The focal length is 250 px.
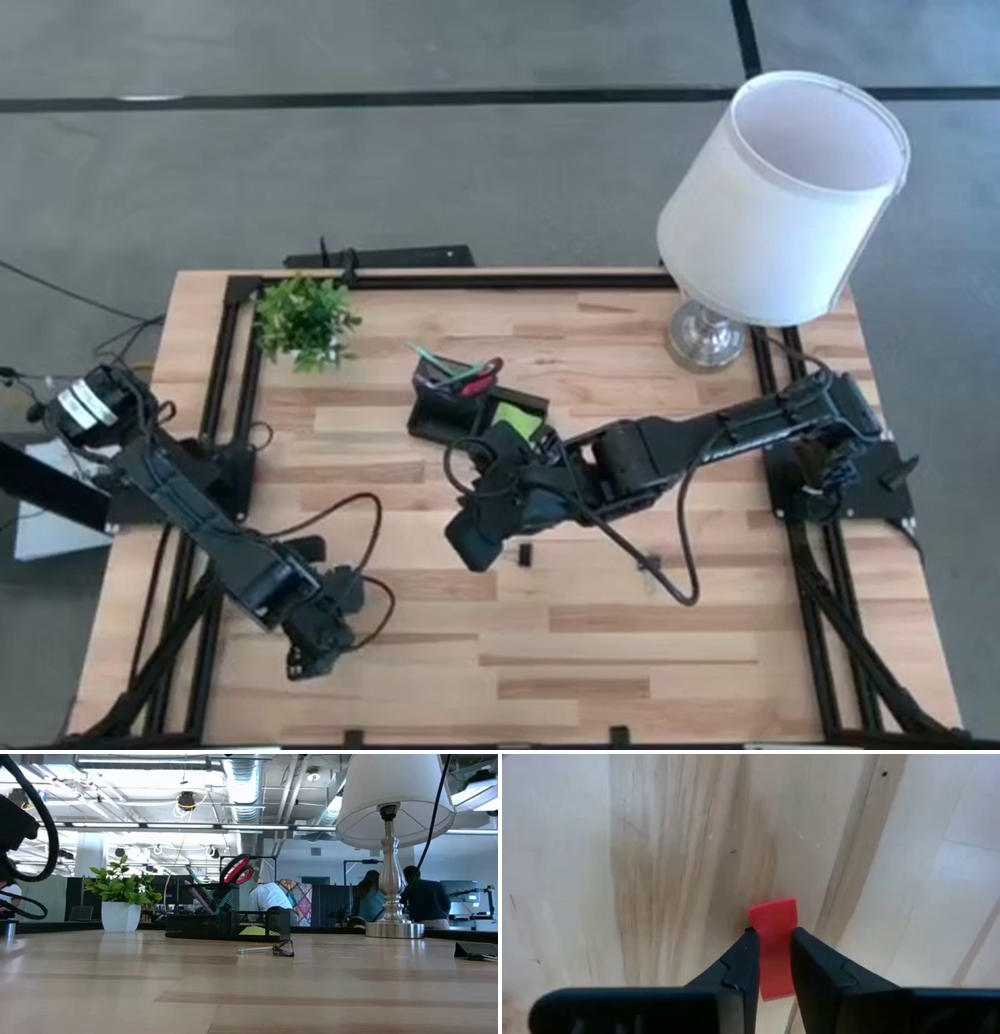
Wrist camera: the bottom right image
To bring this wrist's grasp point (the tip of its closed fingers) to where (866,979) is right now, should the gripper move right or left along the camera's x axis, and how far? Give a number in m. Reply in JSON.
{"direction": "right", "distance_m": 0.018}

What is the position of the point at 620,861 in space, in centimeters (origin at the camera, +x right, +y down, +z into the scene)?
(-5.1, -1.3, 9.7)

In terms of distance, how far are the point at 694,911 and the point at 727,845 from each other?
31 mm

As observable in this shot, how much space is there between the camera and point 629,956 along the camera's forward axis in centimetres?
10.9

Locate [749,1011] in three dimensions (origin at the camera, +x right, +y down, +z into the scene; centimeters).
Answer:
(-0.1, 2.9, 6.2)

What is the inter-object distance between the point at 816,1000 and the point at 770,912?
1.48 inches

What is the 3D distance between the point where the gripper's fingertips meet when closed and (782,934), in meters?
0.012

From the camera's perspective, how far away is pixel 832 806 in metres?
0.096

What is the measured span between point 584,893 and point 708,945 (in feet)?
0.177

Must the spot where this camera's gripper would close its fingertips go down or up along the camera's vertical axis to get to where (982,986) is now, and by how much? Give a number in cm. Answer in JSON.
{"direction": "down", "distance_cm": 2.7}

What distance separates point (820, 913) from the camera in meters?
0.109

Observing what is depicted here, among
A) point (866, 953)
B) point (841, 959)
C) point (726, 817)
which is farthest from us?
point (866, 953)

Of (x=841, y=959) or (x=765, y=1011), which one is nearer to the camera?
(x=841, y=959)

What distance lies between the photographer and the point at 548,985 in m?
0.111

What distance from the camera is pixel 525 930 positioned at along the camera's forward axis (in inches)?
4.05

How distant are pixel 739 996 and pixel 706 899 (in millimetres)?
60

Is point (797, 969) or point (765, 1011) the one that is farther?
point (765, 1011)

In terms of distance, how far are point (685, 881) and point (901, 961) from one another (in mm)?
105

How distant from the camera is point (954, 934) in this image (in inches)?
4.55

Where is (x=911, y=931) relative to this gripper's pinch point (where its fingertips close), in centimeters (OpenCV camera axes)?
(6.2, -0.3, 0.4)

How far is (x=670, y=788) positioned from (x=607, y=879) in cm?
4.3

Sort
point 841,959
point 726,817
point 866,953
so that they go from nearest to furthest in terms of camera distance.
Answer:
point 841,959, point 726,817, point 866,953

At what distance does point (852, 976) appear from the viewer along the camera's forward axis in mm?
63

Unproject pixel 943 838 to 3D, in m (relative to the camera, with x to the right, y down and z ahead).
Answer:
(0.078, -0.024, 0.102)

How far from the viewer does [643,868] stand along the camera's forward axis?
0.323 feet

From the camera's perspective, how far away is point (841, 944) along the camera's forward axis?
0.372 feet

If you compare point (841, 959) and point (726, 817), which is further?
point (726, 817)
